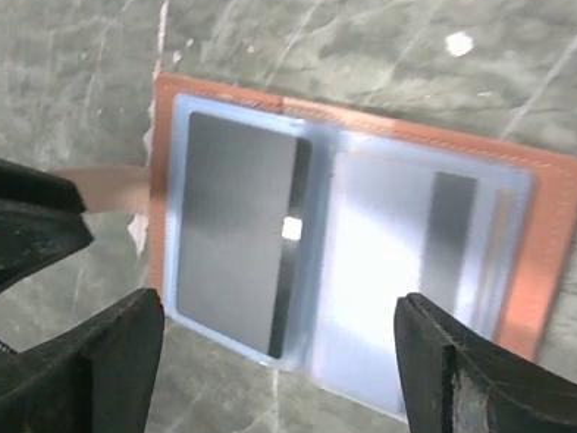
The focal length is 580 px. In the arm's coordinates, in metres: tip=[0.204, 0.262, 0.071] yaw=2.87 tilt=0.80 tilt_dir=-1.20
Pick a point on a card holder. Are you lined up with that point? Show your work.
Card holder: pixel (300, 213)
Where the gripper would land if lowered vertically: (371, 249)
Error right in the picture ≈ -0.026 m
Error up in the picture ≈ 0.009 m
Picture right, in the arm's axes = (cos(yaw), sin(yaw)) = (cos(2.87), sin(2.87)) = (-0.963, 0.268)
Picture up, in the arm's axes = (-sin(yaw), cos(yaw)) = (-0.268, -0.963)
Move = error right × picture right + error up × picture up = -0.026 × (-0.963, 0.268) + 0.009 × (-0.268, -0.963) = (0.023, -0.016) m
Goal = tip + move = (0.204, 0.262) + (0.023, -0.016) = (0.227, 0.246) m
Distance to move = √(0.023² + (-0.016)²) = 0.028 m
Lined up (within 0.02 m)? 0.028 ≥ 0.02, so no
